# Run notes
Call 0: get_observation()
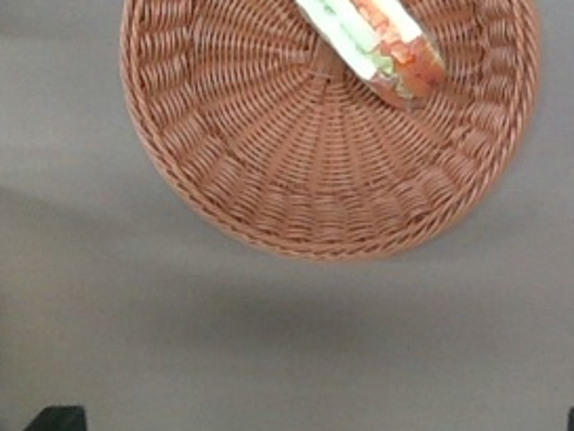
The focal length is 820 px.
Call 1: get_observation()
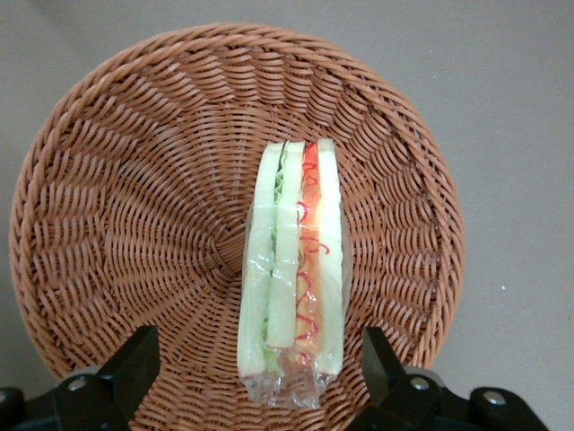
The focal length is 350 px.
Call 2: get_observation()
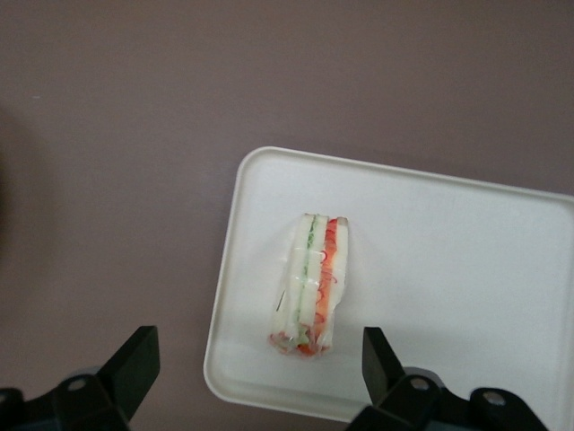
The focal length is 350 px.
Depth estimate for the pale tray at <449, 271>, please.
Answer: 36.6 cm
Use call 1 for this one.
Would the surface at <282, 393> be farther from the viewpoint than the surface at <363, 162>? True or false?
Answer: false
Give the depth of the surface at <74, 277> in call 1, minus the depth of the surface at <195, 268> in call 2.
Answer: -12.2 cm
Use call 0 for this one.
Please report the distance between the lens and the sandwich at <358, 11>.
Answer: 50.5 cm
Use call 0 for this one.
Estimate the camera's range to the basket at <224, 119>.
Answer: 63.0 cm
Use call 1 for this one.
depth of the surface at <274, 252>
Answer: 17.0 cm
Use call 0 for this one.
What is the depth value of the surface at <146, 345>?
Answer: 69.7 cm
